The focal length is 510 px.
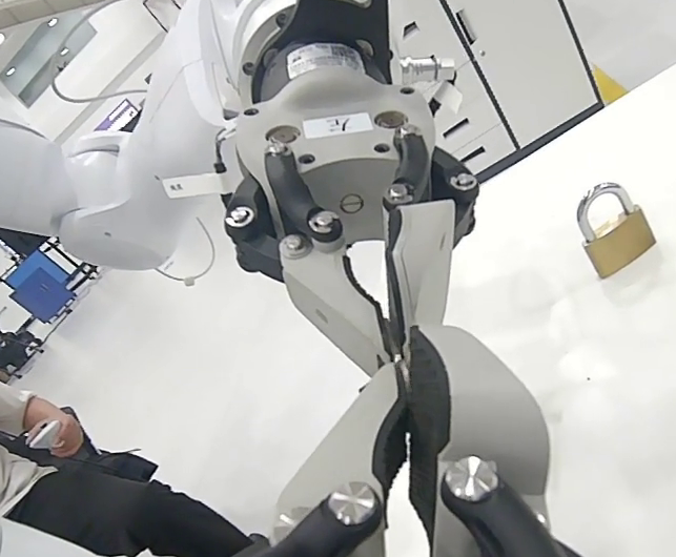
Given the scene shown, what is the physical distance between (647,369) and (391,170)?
7.94 inches

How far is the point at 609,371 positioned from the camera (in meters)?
0.287

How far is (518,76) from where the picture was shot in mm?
2137

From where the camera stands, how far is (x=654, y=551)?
19.4 cm

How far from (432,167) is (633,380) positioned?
7.43 inches

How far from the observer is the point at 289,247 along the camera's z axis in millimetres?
164

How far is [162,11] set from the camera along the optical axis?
634.5cm

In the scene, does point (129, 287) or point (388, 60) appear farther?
point (129, 287)

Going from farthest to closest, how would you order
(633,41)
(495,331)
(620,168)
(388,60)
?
(633,41)
(620,168)
(495,331)
(388,60)

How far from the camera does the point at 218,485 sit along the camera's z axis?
7.044 feet

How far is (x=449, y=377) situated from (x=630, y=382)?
230 millimetres

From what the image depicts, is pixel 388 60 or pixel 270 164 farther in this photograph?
pixel 388 60

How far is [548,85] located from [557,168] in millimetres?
1858

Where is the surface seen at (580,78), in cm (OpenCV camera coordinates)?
(99.6, -81.8, 208.0)

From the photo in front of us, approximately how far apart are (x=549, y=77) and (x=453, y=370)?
2.337 meters

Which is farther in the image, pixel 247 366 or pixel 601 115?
pixel 247 366

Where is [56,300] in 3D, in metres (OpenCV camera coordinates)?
(-2.823, 0.205, 5.316)

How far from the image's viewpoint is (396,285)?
0.153 m

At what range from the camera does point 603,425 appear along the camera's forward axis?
0.260 metres

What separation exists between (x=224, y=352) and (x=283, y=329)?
55.9 centimetres

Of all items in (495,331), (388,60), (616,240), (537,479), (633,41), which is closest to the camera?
(537,479)

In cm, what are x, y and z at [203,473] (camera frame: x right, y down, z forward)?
(-61.7, 89.7, 230.0)

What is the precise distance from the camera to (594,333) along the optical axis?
1.045 ft
